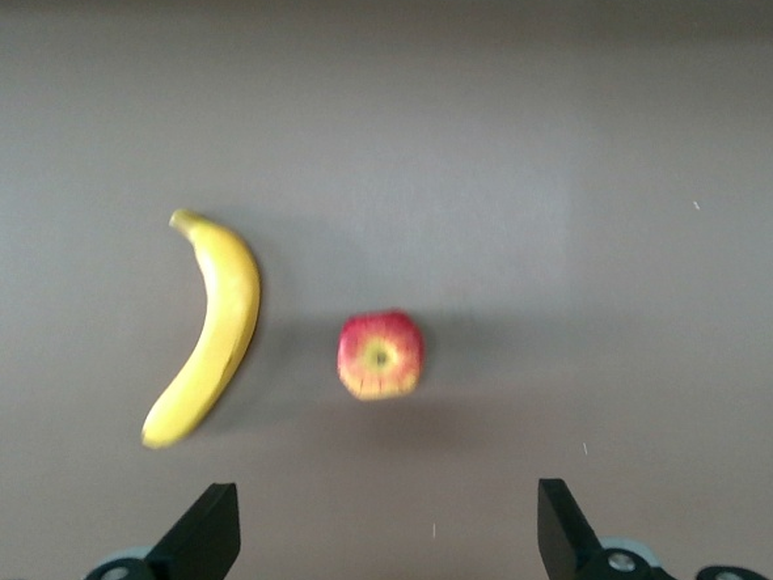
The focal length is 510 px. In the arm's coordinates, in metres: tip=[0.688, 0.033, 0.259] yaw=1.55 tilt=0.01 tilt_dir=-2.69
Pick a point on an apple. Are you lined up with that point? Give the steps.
Apple: pixel (380, 343)
Going straight down, the gripper lands at: (411, 360)
Offset right in the image ≈ -0.022 m
Offset up in the image ≈ 0.013 m
Image right, in the arm's axes = (cos(yaw), sin(yaw)) = (cos(1.55), sin(1.55)) = (0.021, 1.000)
Image up, in the arm's axes = (-sin(yaw), cos(yaw)) = (-1.000, 0.021)
Move = offset right × image right + offset up × image up = -0.022 × (0.021, 1.000) + 0.013 × (-1.000, 0.021) = (-0.013, -0.022) m
Goal = tip + move = (0.688, 0.033) + (-0.013, -0.022) = (0.675, 0.011) m
Length of the move = √((-0.013)² + (-0.022)²) = 0.026 m
Lined up (within 0.02 m)? 0.026 ≥ 0.02, so no
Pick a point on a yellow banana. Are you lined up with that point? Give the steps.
Yellow banana: pixel (223, 254)
Going straight down, the gripper lands at: (411, 360)
Offset right in the image ≈ -0.150 m
Offset up in the image ≈ 0.082 m
Image right, in the arm's axes = (cos(yaw), sin(yaw)) = (cos(1.55), sin(1.55)) = (0.021, 1.000)
Image up, in the arm's axes = (-sin(yaw), cos(yaw)) = (-1.000, 0.021)
Move = offset right × image right + offset up × image up = -0.150 × (0.021, 1.000) + 0.082 × (-1.000, 0.021) = (-0.085, -0.148) m
Goal = tip + move = (0.688, 0.033) + (-0.085, -0.148) = (0.603, -0.115) m
Length of the move = √((-0.085)² + (-0.148)²) = 0.171 m
Lined up (within 0.02 m)? 0.171 ≥ 0.02, so no
